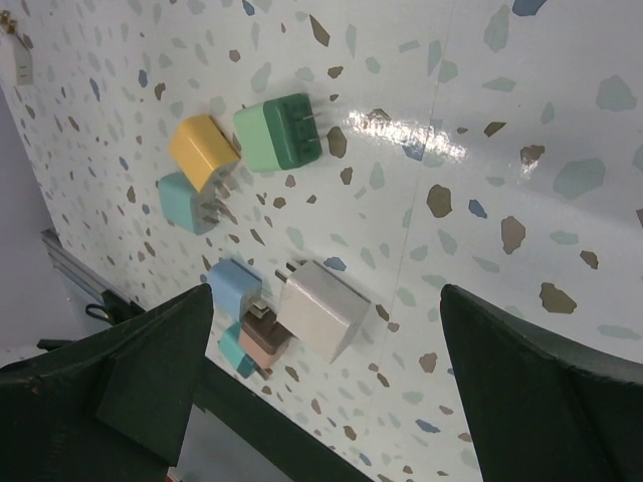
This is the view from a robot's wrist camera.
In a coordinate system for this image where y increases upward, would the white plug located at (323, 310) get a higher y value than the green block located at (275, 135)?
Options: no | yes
no
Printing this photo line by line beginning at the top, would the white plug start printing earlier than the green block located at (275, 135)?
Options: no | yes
no
